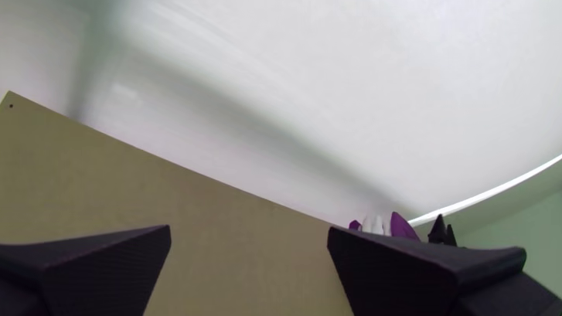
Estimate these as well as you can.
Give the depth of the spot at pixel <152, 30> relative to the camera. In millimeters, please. approx. 327 millimeters
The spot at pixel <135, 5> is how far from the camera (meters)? approx. 0.285 meters
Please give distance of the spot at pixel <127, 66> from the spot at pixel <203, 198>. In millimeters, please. approx. 284 millimeters
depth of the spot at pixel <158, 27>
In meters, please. approx. 0.325 meters
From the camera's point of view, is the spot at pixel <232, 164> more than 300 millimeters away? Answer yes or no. yes
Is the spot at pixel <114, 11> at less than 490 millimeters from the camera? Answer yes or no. yes
